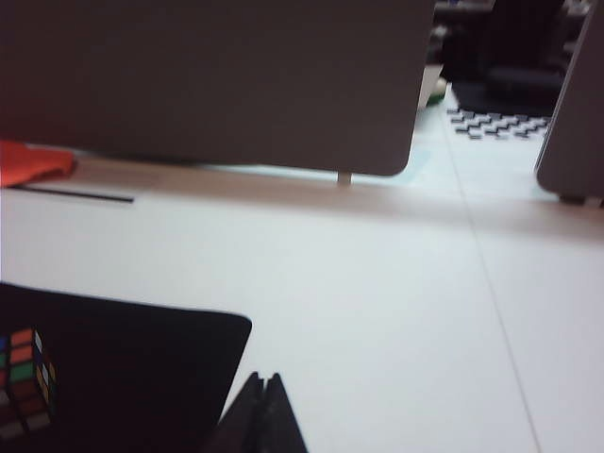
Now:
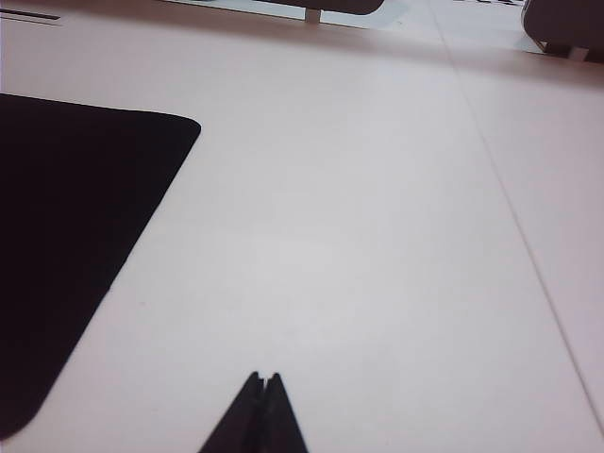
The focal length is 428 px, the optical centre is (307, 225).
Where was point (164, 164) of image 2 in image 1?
[222, 369]
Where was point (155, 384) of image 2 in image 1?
out of view
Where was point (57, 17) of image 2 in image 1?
[132, 199]
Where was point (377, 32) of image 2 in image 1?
[402, 190]
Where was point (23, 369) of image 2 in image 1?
out of view
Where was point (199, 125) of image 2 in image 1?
[250, 322]
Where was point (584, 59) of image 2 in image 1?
[600, 206]
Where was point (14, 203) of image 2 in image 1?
[105, 421]
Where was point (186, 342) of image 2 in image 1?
out of view
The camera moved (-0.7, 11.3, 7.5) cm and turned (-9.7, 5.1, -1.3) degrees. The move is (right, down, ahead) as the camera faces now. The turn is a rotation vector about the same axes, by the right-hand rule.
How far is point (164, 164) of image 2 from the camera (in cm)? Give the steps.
Match in image 1: (222, 369)
Lens distortion: small
Without the rotation = (222, 369) rotated by (9.7, -5.1, 1.3) degrees = (183, 292)
Shift in y = 292 − 164 = 128 px
Pixels from centre = 292 − 225 = 67 px
Depth = (focal length × move down − pixels from centre × move ahead) ÷ shift = (428 × 11.3 − 67 × 7.5) ÷ 128 = (4836.4 − 502.5) ÷ 128 = 4333.9 ÷ 128 = 33.9 cm
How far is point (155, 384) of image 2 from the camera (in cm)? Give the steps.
Match in image 1: out of view, so can't triangulate
Estimated depth ≈ 20.8 cm
